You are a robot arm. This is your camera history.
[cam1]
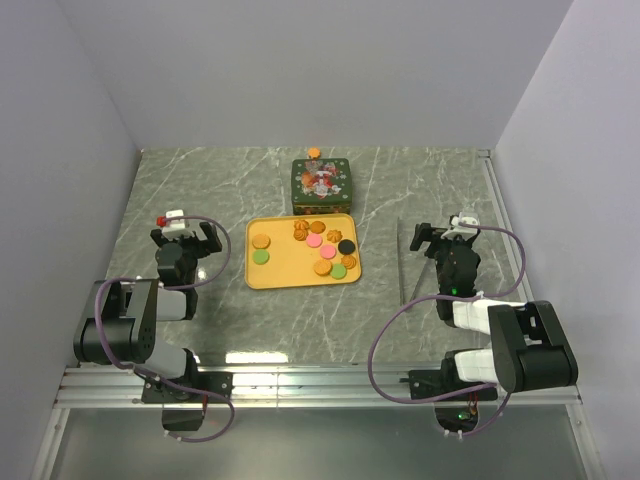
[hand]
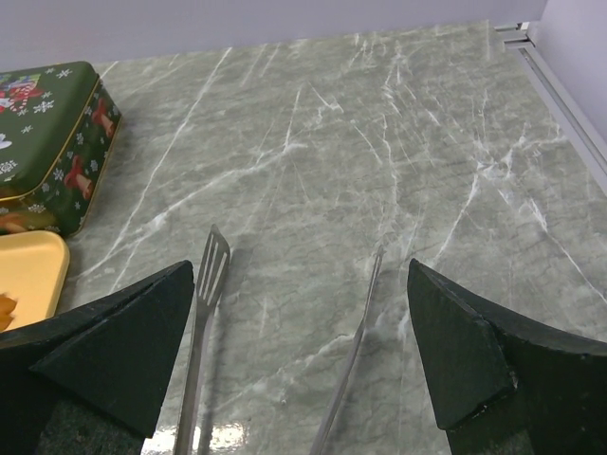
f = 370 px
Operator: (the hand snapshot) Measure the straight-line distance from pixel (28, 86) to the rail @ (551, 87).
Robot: 20.4 inches
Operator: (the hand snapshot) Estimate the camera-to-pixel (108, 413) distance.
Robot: 3.5 inches
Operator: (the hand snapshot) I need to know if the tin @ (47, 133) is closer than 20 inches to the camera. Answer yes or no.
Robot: yes
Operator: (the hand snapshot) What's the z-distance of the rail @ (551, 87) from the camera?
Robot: 15.5 inches
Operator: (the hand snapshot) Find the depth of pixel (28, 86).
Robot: 13.4 inches
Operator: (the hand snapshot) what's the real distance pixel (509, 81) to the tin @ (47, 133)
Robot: 17.2 inches
